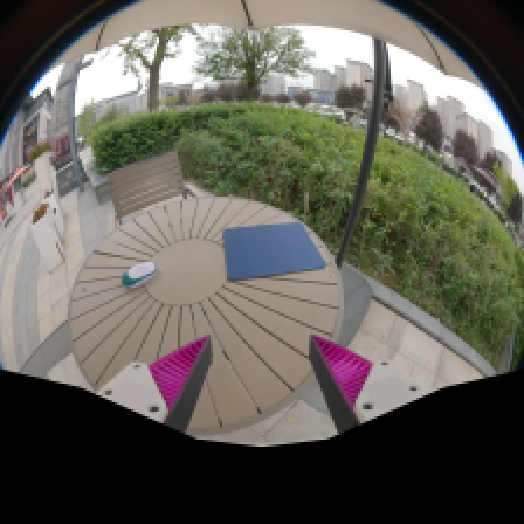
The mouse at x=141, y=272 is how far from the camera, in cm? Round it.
44 cm
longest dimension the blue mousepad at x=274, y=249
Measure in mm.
259 mm
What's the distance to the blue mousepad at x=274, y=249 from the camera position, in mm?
559 mm
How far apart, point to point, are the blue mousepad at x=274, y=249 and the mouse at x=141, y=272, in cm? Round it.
36 cm
